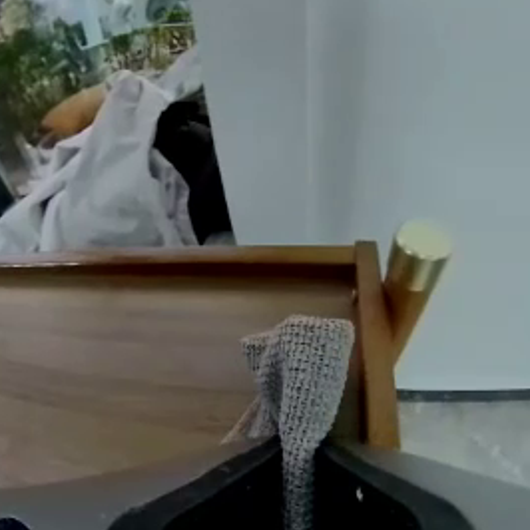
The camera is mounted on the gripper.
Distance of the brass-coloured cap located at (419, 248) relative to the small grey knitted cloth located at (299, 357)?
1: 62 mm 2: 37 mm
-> 1
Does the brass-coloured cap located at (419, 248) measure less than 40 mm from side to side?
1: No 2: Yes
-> 2
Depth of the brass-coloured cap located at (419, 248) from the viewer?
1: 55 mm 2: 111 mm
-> 2
